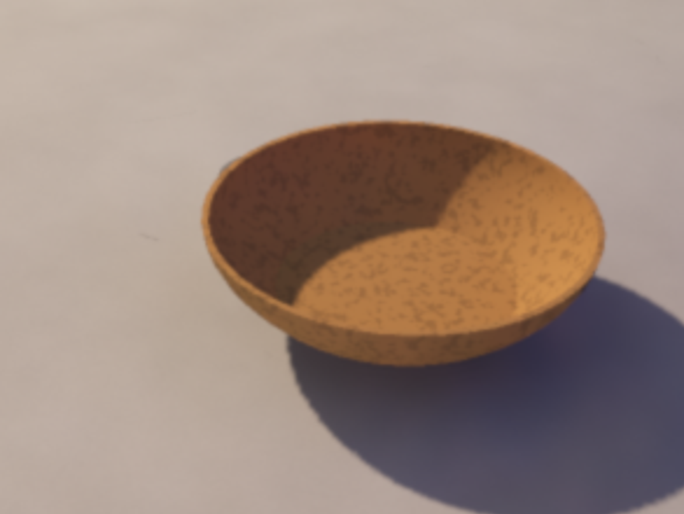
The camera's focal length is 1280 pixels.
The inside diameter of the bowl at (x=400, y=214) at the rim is 77 mm.
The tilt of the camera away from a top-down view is 56°.
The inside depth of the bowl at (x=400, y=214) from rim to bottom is 18 mm.
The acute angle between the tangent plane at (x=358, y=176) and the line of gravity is 42°.
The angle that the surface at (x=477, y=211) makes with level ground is 42°.
